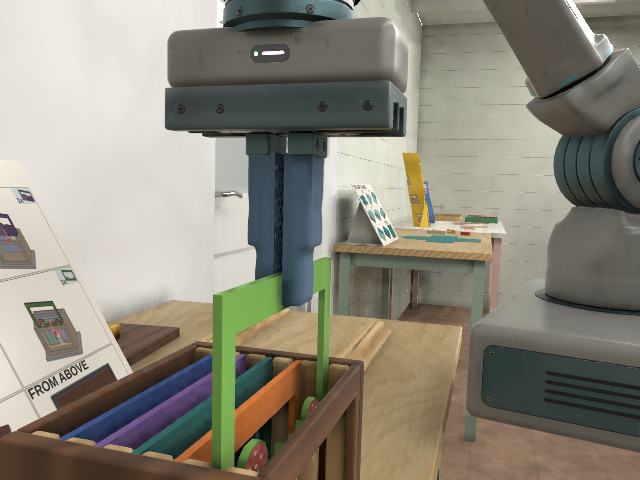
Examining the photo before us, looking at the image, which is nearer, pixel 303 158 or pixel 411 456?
pixel 303 158

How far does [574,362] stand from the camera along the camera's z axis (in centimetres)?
49.0

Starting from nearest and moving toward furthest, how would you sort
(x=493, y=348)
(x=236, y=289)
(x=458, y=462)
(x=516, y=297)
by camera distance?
(x=236, y=289), (x=493, y=348), (x=516, y=297), (x=458, y=462)

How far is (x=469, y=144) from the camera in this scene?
510.3cm

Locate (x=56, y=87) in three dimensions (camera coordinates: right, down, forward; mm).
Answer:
(-404, -234, 888)

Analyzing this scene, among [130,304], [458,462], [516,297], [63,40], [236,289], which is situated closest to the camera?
[236,289]

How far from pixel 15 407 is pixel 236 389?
206 mm

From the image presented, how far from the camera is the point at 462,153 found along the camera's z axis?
201.81 inches

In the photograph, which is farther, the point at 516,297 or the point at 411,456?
the point at 516,297

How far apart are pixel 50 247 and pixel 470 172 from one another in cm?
486.9

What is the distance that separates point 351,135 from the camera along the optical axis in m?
0.292

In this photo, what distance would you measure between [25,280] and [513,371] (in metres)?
0.437

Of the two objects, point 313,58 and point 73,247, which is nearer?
point 313,58

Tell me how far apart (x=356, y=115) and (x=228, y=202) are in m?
1.456

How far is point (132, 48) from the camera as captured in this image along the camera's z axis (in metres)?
1.068

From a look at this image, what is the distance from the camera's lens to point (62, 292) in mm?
543

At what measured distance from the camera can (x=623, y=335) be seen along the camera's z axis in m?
0.506

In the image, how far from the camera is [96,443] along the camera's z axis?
0.891 feet

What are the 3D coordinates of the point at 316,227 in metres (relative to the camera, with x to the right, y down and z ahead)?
(-0.002, -0.006, 0.286)

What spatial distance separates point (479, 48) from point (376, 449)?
5016mm

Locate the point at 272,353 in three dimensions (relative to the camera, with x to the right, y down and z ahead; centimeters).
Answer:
(-3.2, 7.5, 38.4)

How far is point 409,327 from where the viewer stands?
104.2 cm

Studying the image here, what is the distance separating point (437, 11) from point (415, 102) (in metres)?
0.807
